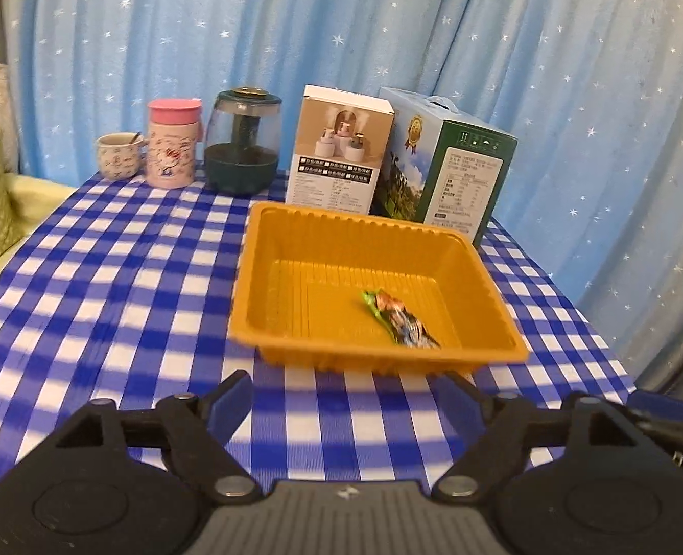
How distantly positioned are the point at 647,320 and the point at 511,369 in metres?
0.893

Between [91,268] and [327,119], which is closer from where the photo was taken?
[91,268]

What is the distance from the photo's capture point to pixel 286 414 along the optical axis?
0.982 feet

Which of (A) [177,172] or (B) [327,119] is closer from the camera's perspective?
(B) [327,119]

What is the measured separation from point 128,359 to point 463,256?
15.26 inches

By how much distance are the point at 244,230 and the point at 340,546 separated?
0.493 metres

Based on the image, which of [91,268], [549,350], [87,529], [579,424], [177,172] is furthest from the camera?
[177,172]

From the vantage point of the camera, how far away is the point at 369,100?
0.534m

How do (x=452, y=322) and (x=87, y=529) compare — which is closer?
(x=87, y=529)

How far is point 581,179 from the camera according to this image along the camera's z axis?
2.552 feet

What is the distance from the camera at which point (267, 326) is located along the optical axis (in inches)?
14.56

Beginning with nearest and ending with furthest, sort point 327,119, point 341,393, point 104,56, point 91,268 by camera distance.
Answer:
1. point 341,393
2. point 91,268
3. point 327,119
4. point 104,56

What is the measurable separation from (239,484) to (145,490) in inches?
0.69

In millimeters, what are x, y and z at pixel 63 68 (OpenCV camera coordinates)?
(-803, -604, 754)

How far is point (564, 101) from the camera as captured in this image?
2.252 feet

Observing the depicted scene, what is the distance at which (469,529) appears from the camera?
48 mm

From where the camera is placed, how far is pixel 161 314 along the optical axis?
0.353 metres

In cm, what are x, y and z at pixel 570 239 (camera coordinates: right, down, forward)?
(59.9, -10.2, 87.1)

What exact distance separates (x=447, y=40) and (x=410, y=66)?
0.118 metres

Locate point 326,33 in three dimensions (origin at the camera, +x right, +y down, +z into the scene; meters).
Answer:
(-0.036, -0.539, 0.721)

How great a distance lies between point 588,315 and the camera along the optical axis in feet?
3.281

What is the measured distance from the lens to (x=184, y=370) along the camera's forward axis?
0.308m

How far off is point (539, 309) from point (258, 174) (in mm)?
473
